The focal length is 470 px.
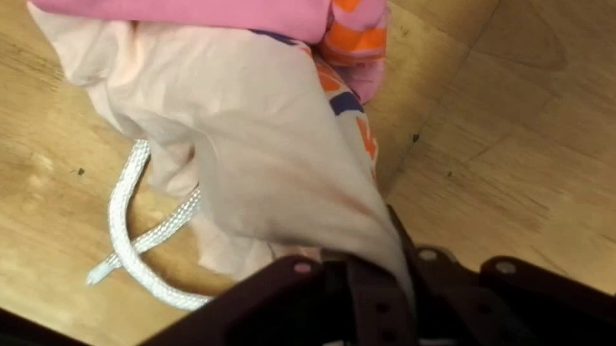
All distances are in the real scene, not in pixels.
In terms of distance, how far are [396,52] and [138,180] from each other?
0.741 ft

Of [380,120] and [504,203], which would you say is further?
[504,203]

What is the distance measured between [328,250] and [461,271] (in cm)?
3.7

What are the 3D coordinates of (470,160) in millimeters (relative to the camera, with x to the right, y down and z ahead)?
(129, -10, 383)

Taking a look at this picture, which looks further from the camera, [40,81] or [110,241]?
[110,241]

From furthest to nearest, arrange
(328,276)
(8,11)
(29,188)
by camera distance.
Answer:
1. (29,188)
2. (8,11)
3. (328,276)

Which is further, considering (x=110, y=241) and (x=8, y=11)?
(x=110, y=241)

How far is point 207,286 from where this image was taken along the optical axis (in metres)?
0.40

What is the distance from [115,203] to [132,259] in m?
0.05

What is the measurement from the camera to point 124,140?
1.197ft

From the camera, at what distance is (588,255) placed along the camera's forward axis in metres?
0.41

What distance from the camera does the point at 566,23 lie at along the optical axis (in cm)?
35.8

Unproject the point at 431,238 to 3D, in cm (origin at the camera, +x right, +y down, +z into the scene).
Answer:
(10.3, 5.5, 40.0)

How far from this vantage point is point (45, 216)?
14.94 inches

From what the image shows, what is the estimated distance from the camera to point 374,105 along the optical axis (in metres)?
0.37

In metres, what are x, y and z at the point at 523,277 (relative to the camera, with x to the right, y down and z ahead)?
(0.053, 0.026, 0.119)

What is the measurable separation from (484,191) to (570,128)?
81 millimetres

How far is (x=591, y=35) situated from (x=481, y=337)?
35.1 cm

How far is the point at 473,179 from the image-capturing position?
388mm

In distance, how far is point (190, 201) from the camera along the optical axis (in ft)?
1.19

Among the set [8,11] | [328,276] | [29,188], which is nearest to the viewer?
[328,276]

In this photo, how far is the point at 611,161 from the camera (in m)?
0.39

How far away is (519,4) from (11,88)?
38.6 cm
